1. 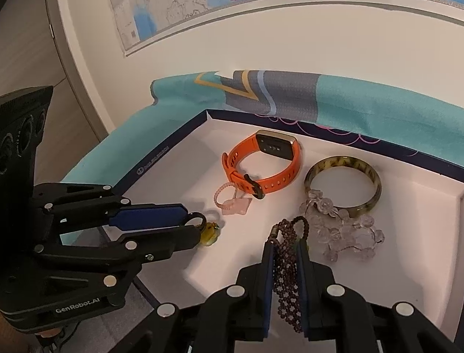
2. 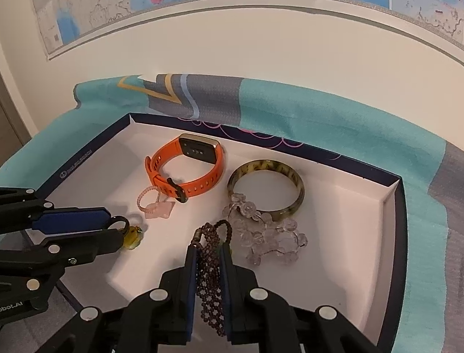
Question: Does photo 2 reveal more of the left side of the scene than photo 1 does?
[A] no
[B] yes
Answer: A

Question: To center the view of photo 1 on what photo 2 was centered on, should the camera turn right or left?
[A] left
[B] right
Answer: B

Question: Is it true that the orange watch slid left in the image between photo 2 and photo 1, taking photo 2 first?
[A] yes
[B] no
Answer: B

